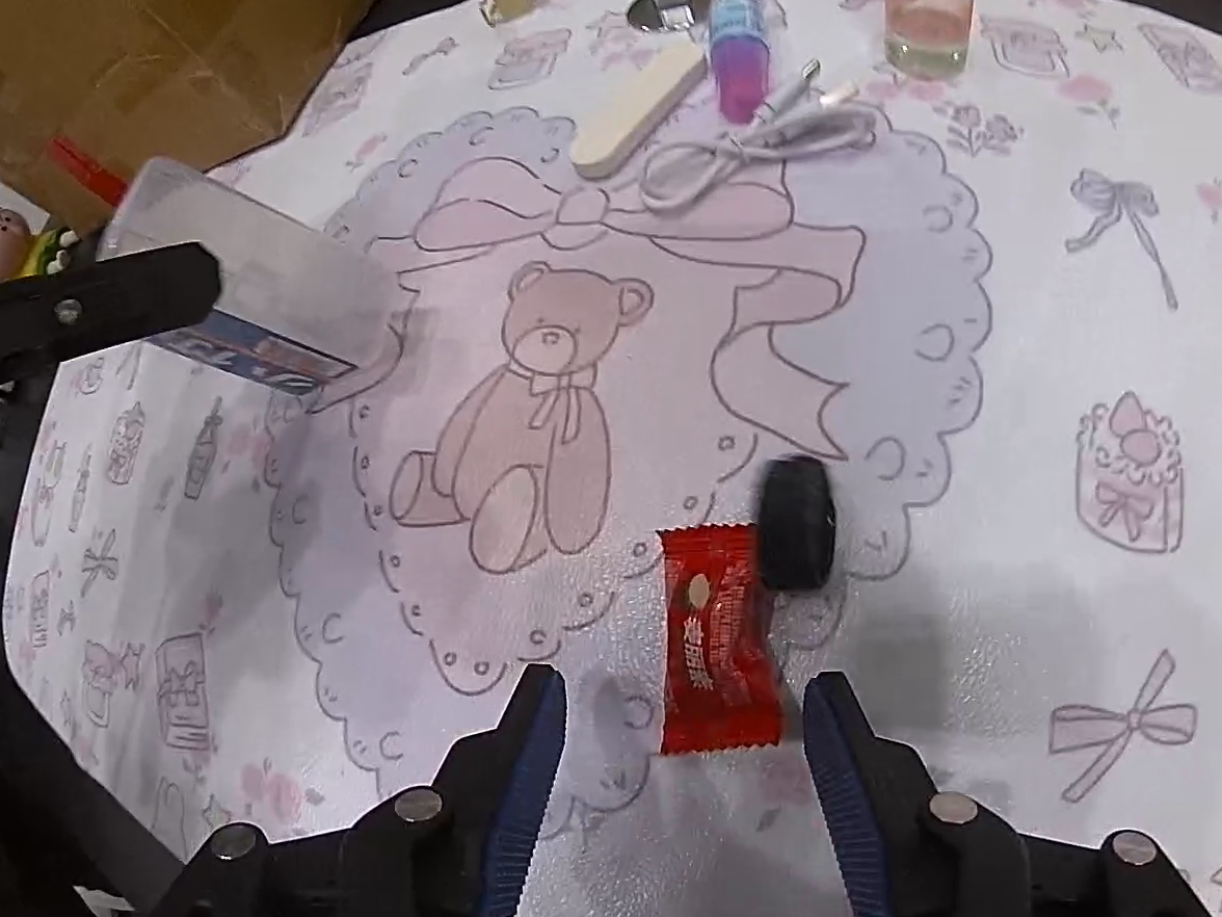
How wide does the red candy packet measure?
[a] 1.9 cm
[b] 3.9 cm
Answer:
[a]
What's nearer the camera in this picture, the nail file at pixel (674, 71) or the red candy packet?
[a] the red candy packet
[b] the nail file
Answer:
[a]
Okay, and how long is the red candy packet?
[a] 2.5 cm
[b] 1.4 cm
[c] 4.5 cm
Answer:
[c]
